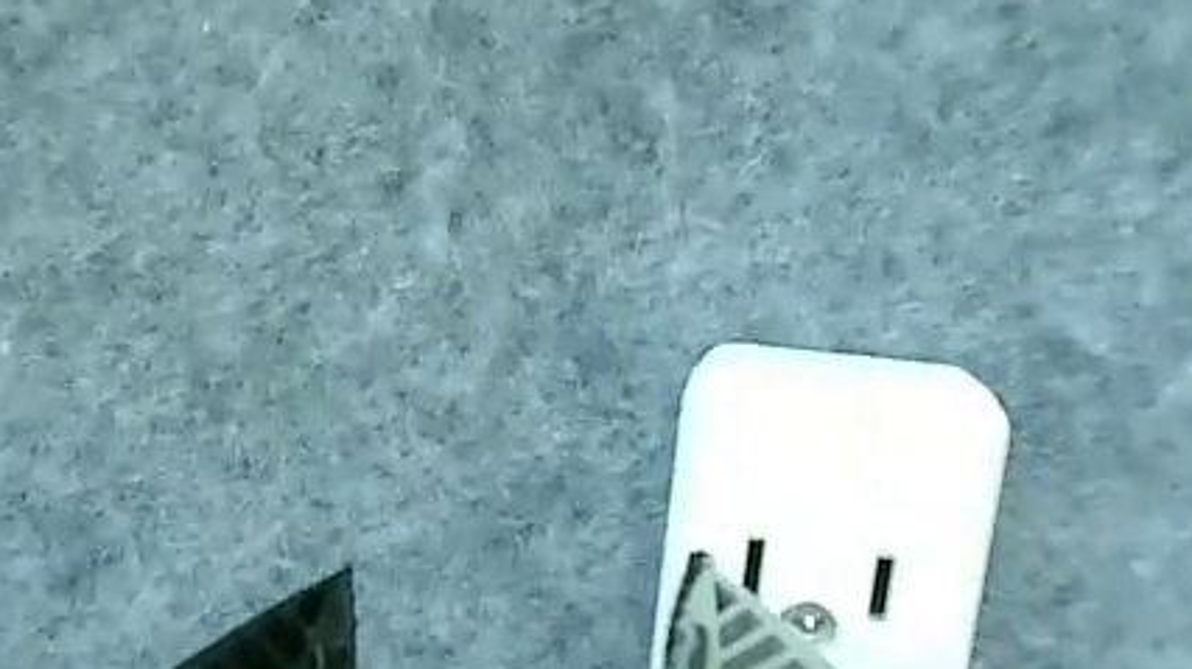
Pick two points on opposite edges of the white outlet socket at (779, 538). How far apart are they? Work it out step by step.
Real size ≈ 3.3 cm
Edge pixels: (668, 518), (982, 575)
Size in pixels = √((982 - 668)² + (575 - 518)²) = 319 px
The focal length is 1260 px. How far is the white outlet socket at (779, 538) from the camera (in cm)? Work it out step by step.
Distance from the camera = focal length × real size / size in pixels = 1260 × 3.3 / 319 = 13.0 cm
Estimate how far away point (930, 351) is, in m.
0.137
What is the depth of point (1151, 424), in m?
0.137
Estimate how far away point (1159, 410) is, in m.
0.137
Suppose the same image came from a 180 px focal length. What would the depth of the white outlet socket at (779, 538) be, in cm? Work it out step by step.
Distance from the camera = focal length × real size / size in pixels = 180 × 3.3 / 319 = 1.9 cm
